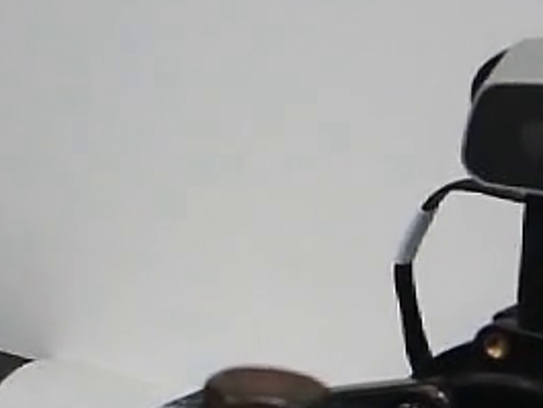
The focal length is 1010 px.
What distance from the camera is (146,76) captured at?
0.686m

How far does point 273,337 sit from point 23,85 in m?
0.249

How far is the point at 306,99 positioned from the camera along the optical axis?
2.138 ft

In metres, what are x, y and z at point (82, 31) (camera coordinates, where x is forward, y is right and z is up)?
(0.690, -0.126, 0.115)

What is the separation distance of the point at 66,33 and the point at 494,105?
54.7cm

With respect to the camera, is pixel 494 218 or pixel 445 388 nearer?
pixel 445 388

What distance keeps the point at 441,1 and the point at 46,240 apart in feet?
1.127

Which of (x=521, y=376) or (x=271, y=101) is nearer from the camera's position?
(x=521, y=376)

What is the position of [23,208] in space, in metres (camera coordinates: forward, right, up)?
(0.754, -0.182, -0.003)

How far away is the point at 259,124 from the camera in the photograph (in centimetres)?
66.9

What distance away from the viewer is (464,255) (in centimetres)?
67.4

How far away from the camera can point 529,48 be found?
19.1 centimetres

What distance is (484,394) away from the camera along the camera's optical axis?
172mm

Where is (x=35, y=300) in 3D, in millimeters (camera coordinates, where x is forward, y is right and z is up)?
(780, -179, -74)

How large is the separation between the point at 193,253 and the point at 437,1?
0.250m

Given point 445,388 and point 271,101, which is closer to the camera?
point 445,388

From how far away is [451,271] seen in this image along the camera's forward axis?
680 millimetres

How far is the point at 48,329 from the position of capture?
784mm

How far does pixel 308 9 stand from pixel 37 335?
1.118 ft

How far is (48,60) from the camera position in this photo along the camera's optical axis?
706 millimetres

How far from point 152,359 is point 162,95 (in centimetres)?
20.6
